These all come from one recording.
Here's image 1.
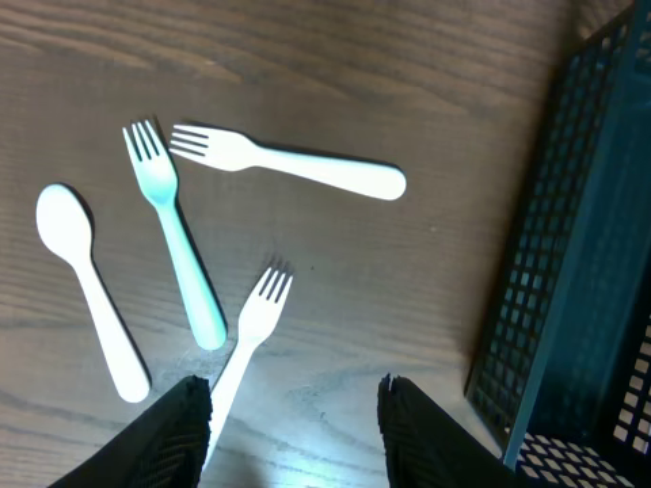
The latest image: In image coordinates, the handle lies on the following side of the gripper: left.
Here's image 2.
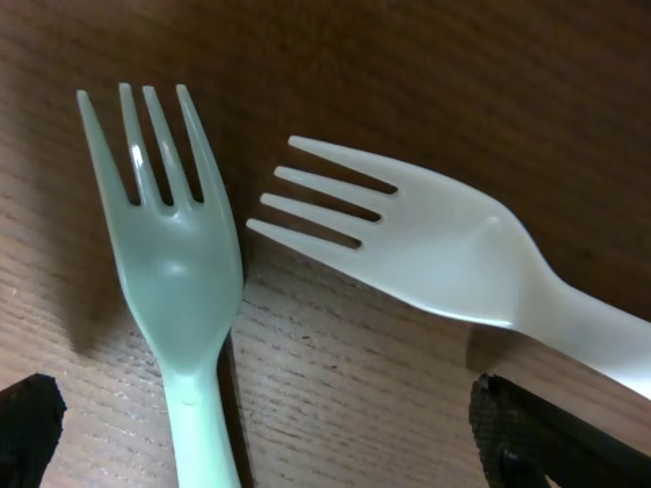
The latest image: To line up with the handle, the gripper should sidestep left.
